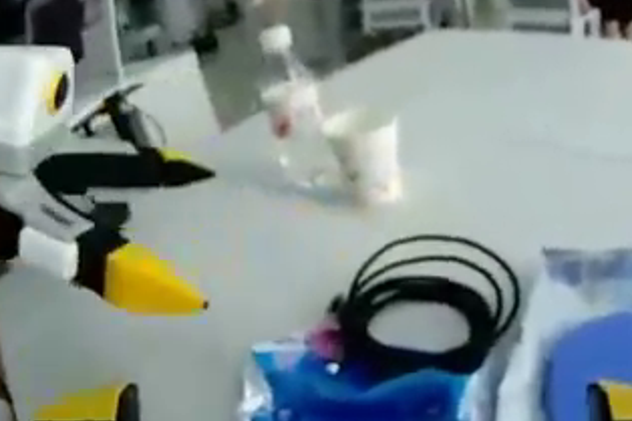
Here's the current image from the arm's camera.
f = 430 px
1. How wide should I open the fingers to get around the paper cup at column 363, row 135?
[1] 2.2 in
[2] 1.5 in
[1]
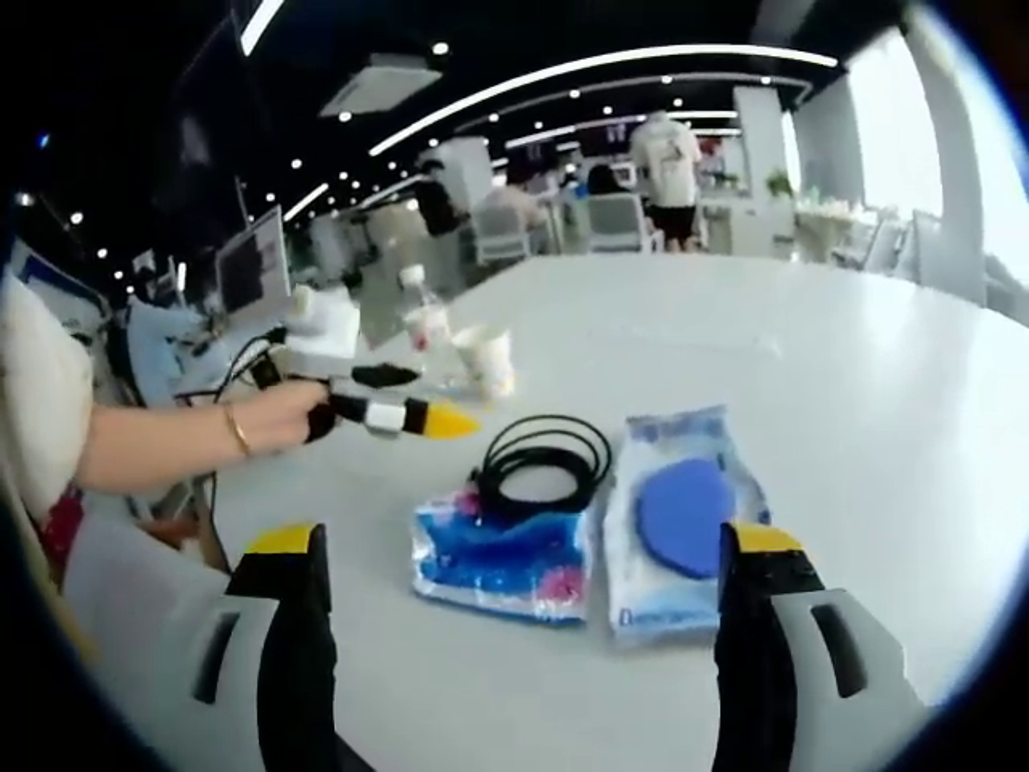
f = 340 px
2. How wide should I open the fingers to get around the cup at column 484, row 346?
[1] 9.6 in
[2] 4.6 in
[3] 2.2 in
[3]
